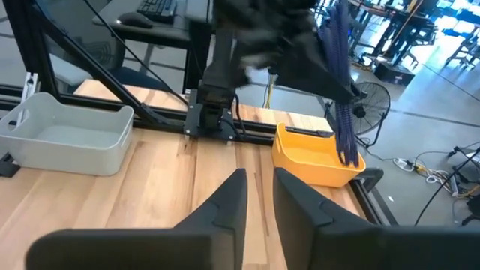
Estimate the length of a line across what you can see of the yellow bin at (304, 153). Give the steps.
Real size ≈ 20.5 cm
Edges: (273, 147), (362, 171)
Apparent size = √((362 - 273)² + (171 - 147)²) = 92 px
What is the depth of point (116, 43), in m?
1.427
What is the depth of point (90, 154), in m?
0.413
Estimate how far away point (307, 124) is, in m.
0.773
